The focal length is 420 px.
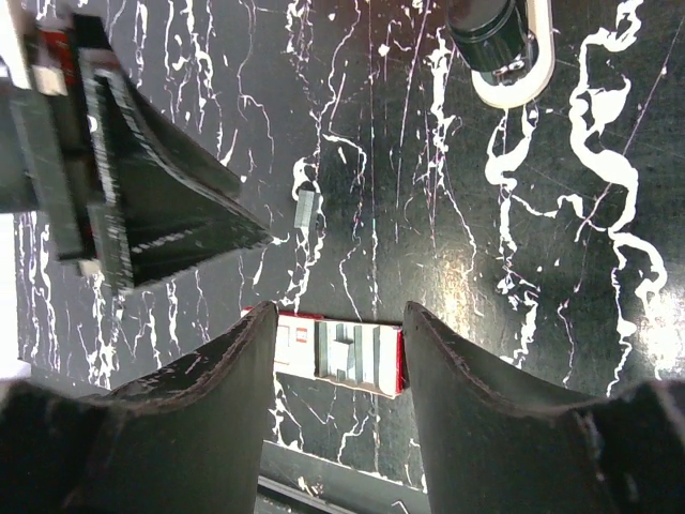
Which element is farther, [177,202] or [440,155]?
[440,155]

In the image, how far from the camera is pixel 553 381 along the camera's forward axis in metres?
0.199

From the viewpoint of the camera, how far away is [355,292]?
261 mm

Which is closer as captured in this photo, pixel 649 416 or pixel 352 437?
pixel 649 416

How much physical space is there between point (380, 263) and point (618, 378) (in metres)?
0.131

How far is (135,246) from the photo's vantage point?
0.606 feet

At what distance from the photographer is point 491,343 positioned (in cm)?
21.5

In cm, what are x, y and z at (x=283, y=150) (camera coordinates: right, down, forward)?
(-4.4, -7.7, 29.2)

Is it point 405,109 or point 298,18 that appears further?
point 298,18

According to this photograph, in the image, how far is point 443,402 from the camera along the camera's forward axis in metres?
0.091

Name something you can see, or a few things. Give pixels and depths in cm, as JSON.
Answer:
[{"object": "short silvery strip", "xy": [307, 207], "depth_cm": 28.1}, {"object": "flat red-and-white box", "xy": [337, 351], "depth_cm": 26.1}]

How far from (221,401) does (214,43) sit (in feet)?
1.080

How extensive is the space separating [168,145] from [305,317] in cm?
13.6

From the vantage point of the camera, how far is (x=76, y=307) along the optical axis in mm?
481

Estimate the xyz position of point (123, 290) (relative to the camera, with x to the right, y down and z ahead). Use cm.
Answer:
(-10.0, 1.3, 18.7)

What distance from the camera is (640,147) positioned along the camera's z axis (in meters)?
0.176

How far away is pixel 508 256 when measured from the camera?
0.209 metres

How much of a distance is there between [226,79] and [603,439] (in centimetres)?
34.5
